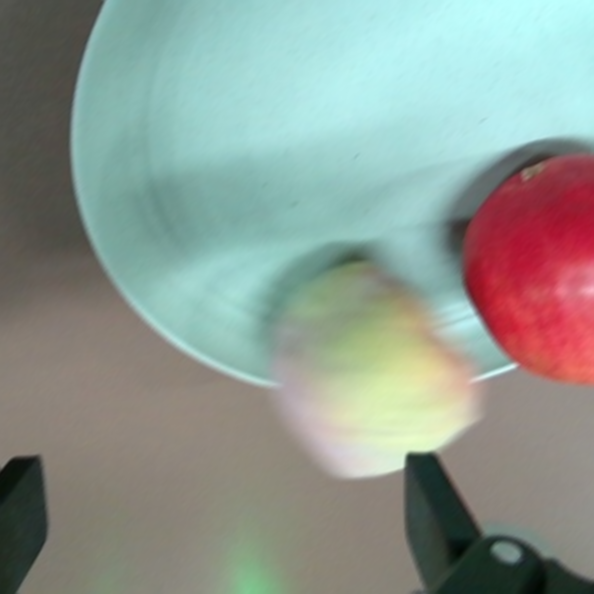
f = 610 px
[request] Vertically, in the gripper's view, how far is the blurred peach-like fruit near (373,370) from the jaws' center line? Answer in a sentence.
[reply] Relative to where the jaws point in the wrist view, the blurred peach-like fruit near (373,370) is 1.1 cm up.
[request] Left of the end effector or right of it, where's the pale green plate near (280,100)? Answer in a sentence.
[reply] The pale green plate near (280,100) lies to the gripper's right.
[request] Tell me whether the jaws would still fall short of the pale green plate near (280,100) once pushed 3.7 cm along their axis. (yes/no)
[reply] Yes
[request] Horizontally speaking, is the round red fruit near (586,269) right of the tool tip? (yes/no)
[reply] Yes
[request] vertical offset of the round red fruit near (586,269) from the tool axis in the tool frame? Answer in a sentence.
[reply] In the wrist view, the vertical jog that puts the tool tip in line with the round red fruit near (586,269) is 4.9 cm up.
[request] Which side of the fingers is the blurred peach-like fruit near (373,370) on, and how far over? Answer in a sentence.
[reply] The lateral offset of the blurred peach-like fruit near (373,370) from the gripper fingertips is 4.8 cm right.
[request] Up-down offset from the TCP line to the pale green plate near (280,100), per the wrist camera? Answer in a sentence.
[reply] Seen from the wrist camera, the pale green plate near (280,100) sits off the gripper axis vertically, at 10.3 cm up.
